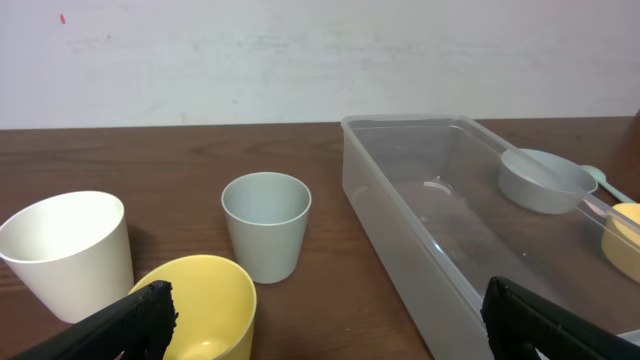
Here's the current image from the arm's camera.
distance, fingertips to the yellow cup at x=214, y=296 = 16.5 centimetres
axial distance tip to the white cup at x=87, y=273 = 10.4 centimetres
the container at x=454, y=236 side relative to gripper (left/right) = right
